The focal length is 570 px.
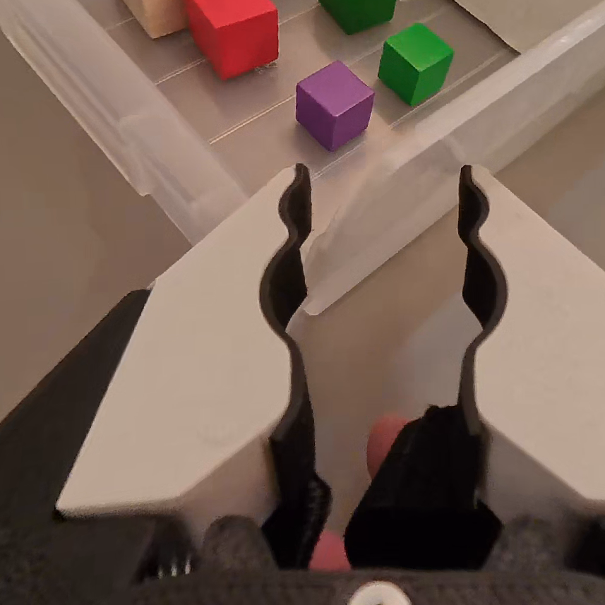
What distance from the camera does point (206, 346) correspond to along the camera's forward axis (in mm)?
86

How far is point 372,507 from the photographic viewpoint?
16.5 centimetres

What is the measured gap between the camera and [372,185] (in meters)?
0.12

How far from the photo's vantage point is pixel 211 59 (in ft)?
0.70
